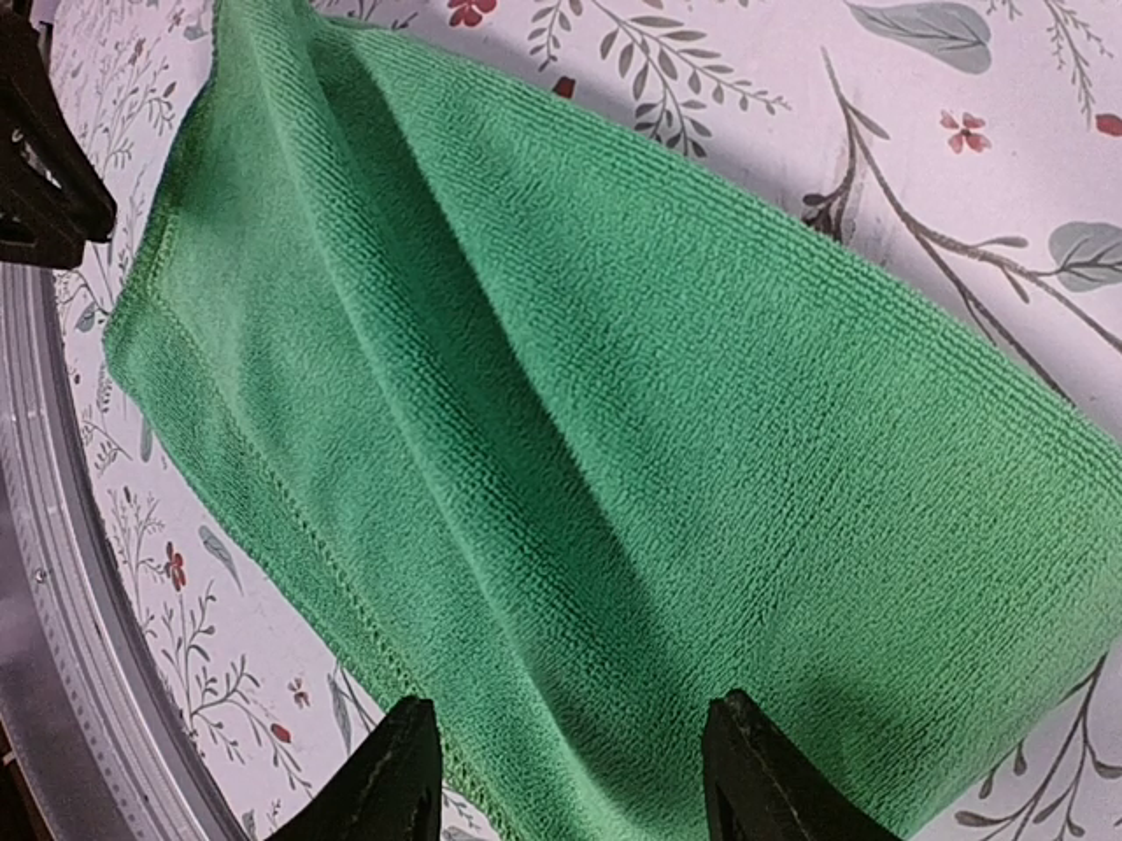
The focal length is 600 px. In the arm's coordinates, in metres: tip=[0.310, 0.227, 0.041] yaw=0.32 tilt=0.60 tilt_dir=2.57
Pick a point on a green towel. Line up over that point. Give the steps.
Green towel: pixel (589, 451)
Where the gripper would land: (598, 692)
Gap right in the image: about -0.004 m
Gap up in the image: about 0.046 m
Image right, in the arm's axes = (cos(yaw), sin(yaw)) = (cos(0.32), sin(0.32)) = (0.949, 0.315)
Image up, in the arm's axes = (-sin(yaw), cos(yaw)) = (-0.315, 0.949)
Move = gap right * image right + gap up * image up = -0.004 * (0.949, 0.315) + 0.046 * (-0.315, 0.949) = (-0.018, 0.042) m
Target = tip + move = (0.310, 0.227) + (-0.018, 0.042) = (0.292, 0.269) m
Length of the move = sqrt((-0.018)^2 + 0.042^2) = 0.046 m
Already lined up (within 0.02 m)? 0.046 >= 0.02, so no
